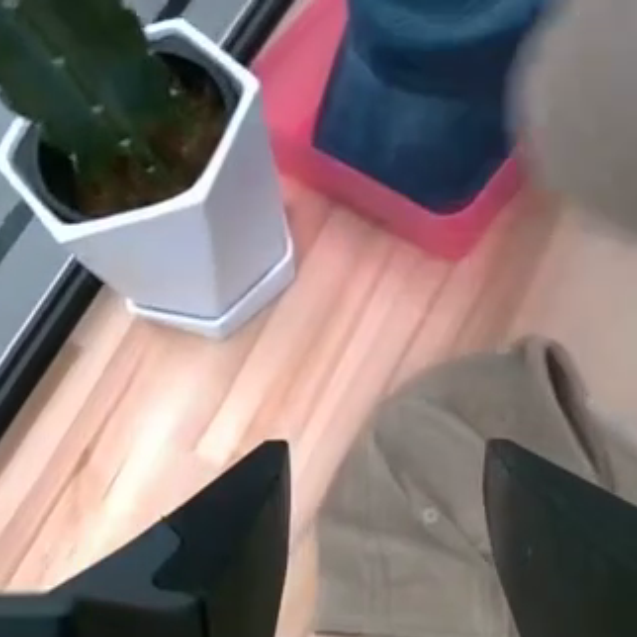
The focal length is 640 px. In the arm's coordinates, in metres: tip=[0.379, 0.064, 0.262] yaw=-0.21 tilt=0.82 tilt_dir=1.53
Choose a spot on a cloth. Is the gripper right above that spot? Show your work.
Cloth: pixel (412, 590)
Spot straight below the gripper: (439, 606)
Error right in the image ≈ -0.013 m
Error up in the image ≈ 0.007 m
Image right, in the arm's axes = (cos(yaw), sin(yaw)) = (cos(-0.21), sin(-0.21)) = (0.978, -0.208)
Image up, in the arm's axes = (-sin(yaw), cos(yaw)) = (0.208, 0.978)
Move = error right * image right + error up * image up = -0.013 * (0.978, -0.208) + 0.007 * (0.208, 0.978) = (-0.011, 0.010) m
Target = tip + move = (0.379, 0.064) + (-0.011, 0.010) = (0.368, 0.074) m
Distance to move = sqrt((-0.011)^2 + 0.010^2) = 0.015 m
Lined up (within 0.02 m)? 0.015 < 0.02, so yes
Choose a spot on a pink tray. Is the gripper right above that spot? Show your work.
Pink tray: pixel (293, 66)
Spot straight below the gripper: (439, 606)
Error right in the image ≈ -0.075 m
Error up in the image ≈ 0.356 m
Image right, in the arm's axes = (cos(yaw), sin(yaw)) = (cos(-0.21), sin(-0.21)) = (0.978, -0.208)
Image up, in the arm's axes = (-sin(yaw), cos(yaw)) = (0.208, 0.978)
Move = error right * image right + error up * image up = -0.075 * (0.978, -0.208) + 0.356 * (0.208, 0.978) = (0.001, 0.364) m
Target = tip + move = (0.379, 0.064) + (0.001, 0.364) = (0.380, 0.428) m
Distance to move = sqrt(0.001^2 + 0.364^2) = 0.364 m
Lined up (within 0.02 m)? 0.364 >= 0.02, so no
